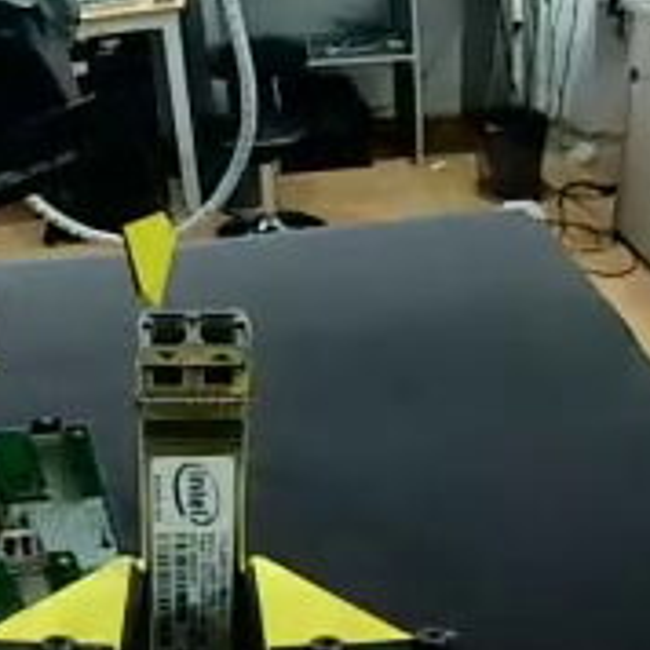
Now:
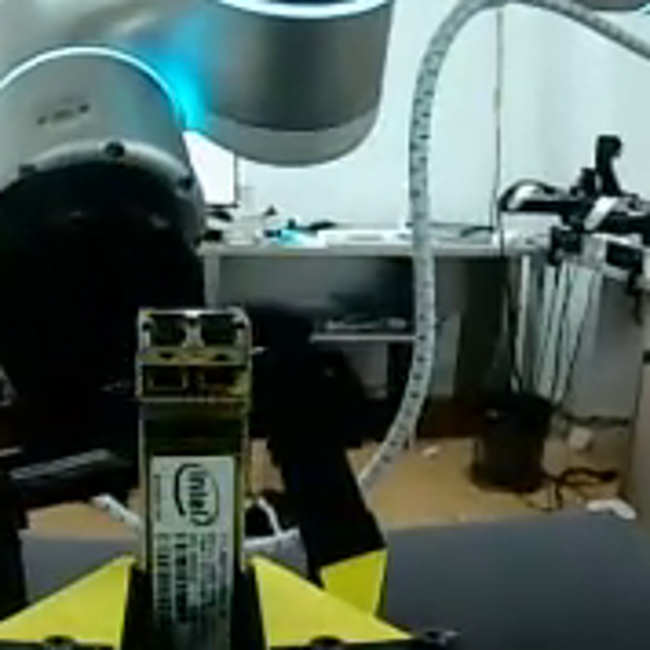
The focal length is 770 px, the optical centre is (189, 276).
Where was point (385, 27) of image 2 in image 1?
out of view
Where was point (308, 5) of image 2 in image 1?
out of view
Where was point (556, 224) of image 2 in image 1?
out of view
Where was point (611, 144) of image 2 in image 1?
out of view
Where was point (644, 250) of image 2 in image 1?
out of view
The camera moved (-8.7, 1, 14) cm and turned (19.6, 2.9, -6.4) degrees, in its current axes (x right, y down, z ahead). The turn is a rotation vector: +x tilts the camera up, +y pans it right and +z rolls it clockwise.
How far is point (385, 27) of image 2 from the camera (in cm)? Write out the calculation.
Same point in image 1: out of view, so can't triangulate
Depth: about 33.5 cm
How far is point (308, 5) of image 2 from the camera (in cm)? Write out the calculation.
Same point in image 1: out of view, so can't triangulate
Depth: about 30.7 cm
